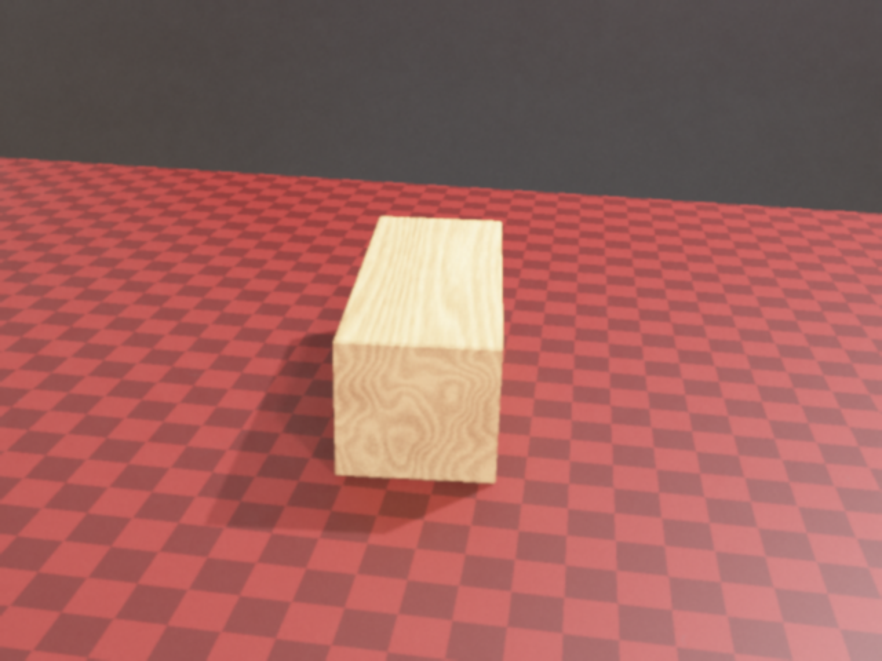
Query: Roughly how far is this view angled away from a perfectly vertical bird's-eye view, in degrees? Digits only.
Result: 66
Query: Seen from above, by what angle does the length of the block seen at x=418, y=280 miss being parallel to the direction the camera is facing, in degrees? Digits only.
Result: 2
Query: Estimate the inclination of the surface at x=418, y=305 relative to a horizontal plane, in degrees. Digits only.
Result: 0
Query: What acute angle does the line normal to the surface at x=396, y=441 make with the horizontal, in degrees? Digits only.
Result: 0
